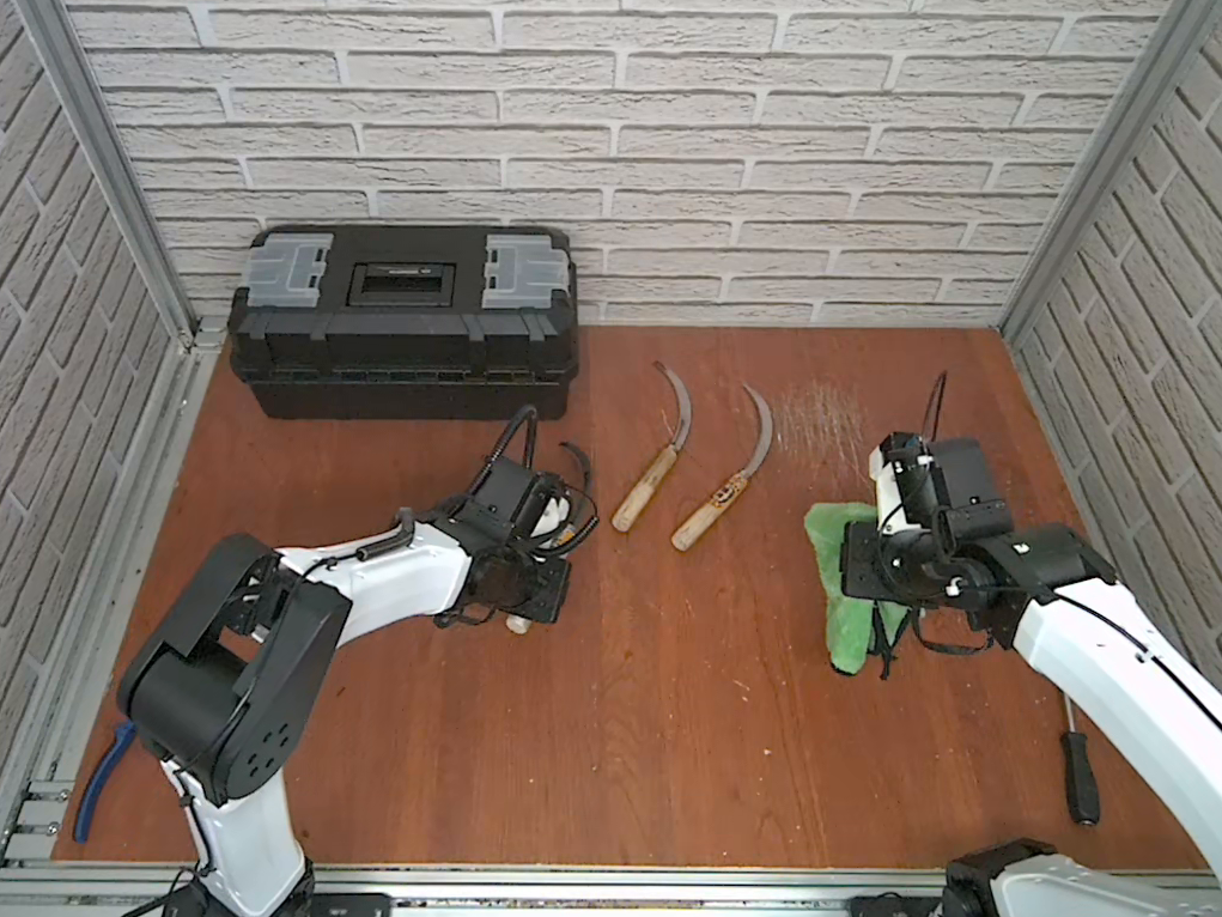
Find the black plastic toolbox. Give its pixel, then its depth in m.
(406, 321), 0.998 m
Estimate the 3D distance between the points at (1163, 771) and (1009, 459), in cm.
68.6
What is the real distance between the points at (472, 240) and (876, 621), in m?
0.64
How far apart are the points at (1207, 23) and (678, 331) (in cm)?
67.1
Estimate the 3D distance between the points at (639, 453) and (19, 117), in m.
0.77
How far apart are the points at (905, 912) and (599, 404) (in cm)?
63.9
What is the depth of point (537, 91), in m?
1.00
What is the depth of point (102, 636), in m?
0.96
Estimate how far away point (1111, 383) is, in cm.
105.3
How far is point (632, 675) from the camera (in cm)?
91.4
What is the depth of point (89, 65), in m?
0.96
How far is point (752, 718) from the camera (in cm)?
88.8
